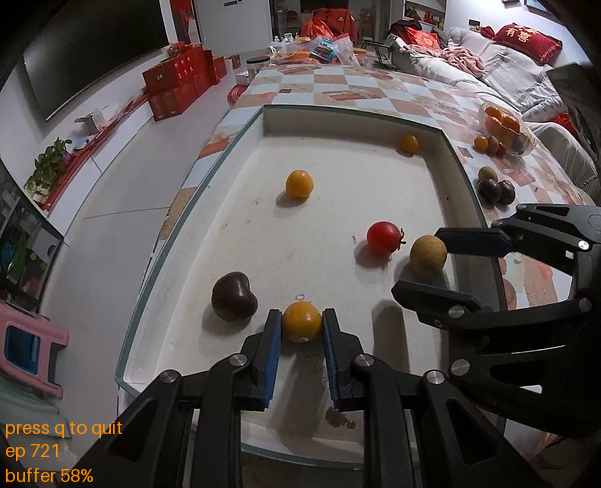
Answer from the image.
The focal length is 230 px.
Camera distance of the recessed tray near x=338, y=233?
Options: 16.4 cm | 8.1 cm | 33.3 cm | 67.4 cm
16.4 cm
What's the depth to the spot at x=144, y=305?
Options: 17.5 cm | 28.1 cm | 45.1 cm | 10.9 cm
10.9 cm
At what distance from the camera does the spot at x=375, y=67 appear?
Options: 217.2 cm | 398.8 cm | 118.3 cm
217.2 cm
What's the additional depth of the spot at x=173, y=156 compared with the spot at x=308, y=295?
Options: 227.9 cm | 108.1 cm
108.1 cm
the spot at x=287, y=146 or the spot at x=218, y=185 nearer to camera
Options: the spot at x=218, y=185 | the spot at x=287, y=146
the spot at x=218, y=185
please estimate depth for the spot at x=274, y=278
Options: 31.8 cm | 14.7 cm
14.7 cm
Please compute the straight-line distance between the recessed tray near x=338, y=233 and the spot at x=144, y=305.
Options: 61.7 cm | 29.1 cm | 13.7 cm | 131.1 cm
13.7 cm
